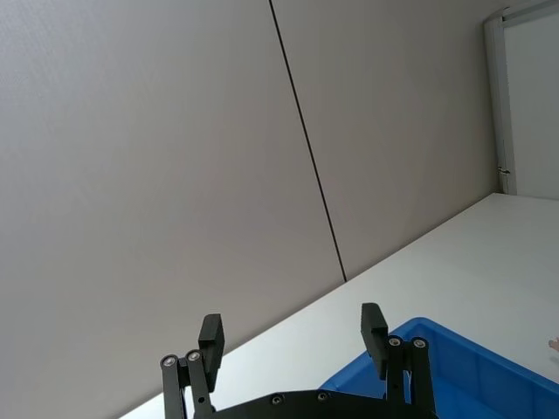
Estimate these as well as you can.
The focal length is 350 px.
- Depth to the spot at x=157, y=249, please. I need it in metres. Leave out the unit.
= 0.461
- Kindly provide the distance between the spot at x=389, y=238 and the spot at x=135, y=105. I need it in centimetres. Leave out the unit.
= 48.6
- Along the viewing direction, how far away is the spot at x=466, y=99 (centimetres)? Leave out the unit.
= 69.0
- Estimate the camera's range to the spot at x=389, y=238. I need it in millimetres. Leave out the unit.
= 652
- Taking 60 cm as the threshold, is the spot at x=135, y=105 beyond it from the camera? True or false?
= False.
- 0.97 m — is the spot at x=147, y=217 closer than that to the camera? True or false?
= True.
